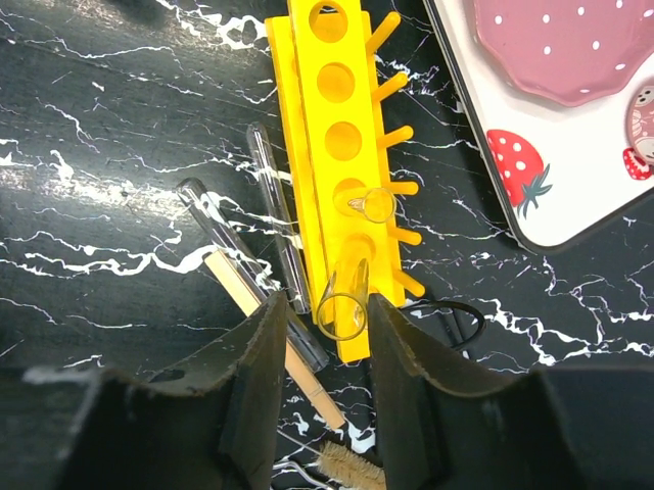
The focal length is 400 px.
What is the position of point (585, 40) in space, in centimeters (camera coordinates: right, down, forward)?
(21.8, -17.9, 33.9)

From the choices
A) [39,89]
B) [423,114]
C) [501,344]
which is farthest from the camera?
[501,344]

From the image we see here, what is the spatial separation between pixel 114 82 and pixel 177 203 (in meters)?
0.09

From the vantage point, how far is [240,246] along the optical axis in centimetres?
30.9

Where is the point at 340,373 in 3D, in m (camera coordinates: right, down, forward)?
(0.008, 0.106, 0.343)

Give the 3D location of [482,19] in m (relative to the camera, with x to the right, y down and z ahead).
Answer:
(0.121, -0.183, 0.316)

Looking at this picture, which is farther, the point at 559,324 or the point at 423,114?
the point at 559,324

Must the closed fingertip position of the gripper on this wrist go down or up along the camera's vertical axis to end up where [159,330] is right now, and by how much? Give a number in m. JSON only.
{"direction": "down", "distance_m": 0.042}

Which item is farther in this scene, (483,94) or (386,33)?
(483,94)

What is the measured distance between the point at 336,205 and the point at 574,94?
25.8 centimetres

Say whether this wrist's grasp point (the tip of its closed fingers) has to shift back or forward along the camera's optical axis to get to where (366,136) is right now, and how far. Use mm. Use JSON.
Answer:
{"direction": "forward", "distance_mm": 78}

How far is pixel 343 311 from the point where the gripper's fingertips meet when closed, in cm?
9.1

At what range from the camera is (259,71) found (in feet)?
0.97

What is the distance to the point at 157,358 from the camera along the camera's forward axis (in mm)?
306

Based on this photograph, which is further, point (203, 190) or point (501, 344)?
point (501, 344)

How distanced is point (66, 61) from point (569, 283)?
0.46 meters

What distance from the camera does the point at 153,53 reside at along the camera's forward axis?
10.93 inches

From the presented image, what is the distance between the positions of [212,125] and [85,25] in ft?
0.33

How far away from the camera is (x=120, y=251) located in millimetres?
290

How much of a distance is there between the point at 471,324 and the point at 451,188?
0.413ft

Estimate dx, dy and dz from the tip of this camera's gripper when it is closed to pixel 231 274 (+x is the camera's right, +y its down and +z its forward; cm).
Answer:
(-7.4, -0.1, 15.4)

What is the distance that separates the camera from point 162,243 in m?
0.30

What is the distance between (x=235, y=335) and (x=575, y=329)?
0.40 m

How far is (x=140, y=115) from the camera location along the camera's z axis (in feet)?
0.92

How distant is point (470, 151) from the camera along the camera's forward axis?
0.34m

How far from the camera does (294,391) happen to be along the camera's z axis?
0.34m

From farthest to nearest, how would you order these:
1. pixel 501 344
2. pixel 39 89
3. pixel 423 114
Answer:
pixel 501 344 → pixel 423 114 → pixel 39 89
